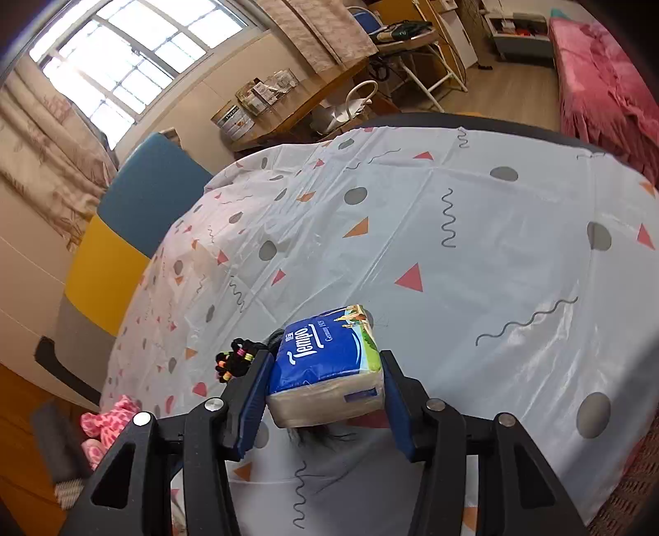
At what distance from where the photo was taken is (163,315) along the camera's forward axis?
1.551ft

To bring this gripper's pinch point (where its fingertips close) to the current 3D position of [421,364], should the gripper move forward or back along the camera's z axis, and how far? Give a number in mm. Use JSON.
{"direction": "forward", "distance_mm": 39}

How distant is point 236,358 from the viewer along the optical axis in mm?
239

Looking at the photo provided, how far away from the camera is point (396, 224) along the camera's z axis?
0.794 feet

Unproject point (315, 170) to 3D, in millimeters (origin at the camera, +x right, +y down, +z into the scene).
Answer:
(-14, -190, 379)

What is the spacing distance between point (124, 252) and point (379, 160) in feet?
2.88

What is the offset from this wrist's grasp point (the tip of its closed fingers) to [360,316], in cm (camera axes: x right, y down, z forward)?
(1.8, -2.2, 0.0)

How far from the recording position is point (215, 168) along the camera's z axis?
1018 millimetres

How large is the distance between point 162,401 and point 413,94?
1.89m

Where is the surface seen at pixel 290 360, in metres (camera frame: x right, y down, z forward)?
(-0.015, 0.032, 0.109)

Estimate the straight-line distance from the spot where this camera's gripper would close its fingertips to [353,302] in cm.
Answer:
10.8

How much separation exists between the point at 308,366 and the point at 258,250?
27.5 centimetres

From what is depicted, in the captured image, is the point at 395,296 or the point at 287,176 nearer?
the point at 395,296

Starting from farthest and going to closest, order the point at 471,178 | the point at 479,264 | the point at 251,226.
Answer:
the point at 251,226 → the point at 471,178 → the point at 479,264

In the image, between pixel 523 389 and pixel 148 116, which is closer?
pixel 523 389

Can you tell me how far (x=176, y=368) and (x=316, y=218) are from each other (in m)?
0.33

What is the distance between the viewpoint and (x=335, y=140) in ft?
1.33

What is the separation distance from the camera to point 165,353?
16.26 inches

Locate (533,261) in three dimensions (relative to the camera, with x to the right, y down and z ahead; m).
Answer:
(0.157, -0.020, 0.141)

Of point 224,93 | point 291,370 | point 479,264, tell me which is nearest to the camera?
point 291,370

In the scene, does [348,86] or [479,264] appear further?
[348,86]

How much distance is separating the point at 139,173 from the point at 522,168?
1.01 m

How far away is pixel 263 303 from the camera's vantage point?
0.30m

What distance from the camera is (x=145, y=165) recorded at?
65.0 centimetres

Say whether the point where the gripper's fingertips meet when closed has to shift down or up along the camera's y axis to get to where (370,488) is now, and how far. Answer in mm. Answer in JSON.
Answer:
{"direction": "down", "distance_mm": 108}

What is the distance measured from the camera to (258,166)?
56.2 centimetres

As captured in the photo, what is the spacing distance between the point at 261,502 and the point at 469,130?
483 mm
